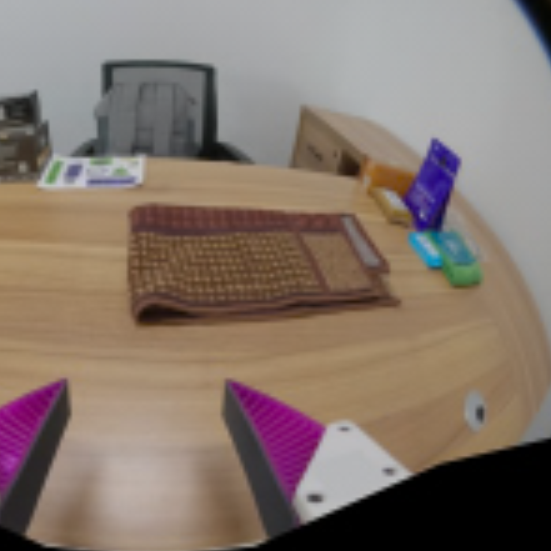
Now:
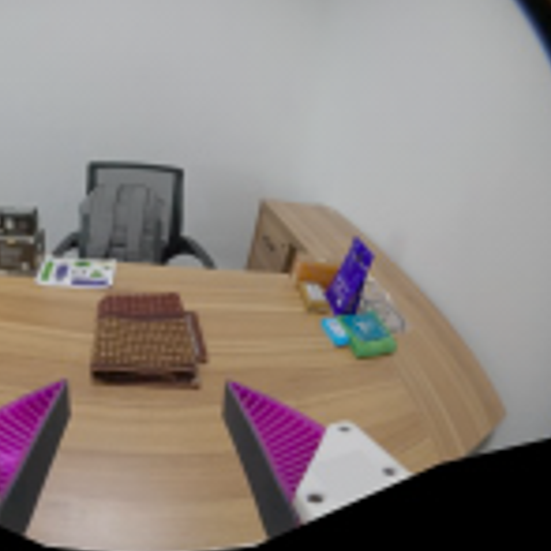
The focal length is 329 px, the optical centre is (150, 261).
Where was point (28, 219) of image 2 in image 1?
[24, 104]
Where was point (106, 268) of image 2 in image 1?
[133, 164]
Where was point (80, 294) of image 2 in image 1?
[99, 196]
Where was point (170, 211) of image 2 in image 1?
[202, 112]
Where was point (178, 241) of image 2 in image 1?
[213, 147]
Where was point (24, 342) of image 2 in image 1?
[18, 267]
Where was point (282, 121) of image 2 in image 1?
[316, 30]
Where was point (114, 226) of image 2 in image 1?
[138, 128]
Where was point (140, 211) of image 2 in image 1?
[168, 109]
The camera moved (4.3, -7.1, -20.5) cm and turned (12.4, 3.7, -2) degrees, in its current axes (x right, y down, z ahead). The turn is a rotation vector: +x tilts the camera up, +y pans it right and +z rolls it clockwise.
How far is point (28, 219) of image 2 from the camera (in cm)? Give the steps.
In image 1: (24, 104)
Lens distortion: too large to triangulate
Depth by eye ≈ 73.3 cm
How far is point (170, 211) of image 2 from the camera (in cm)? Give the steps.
In image 1: (202, 112)
Lens distortion: too large to triangulate
Depth by eye ≈ 139.2 cm
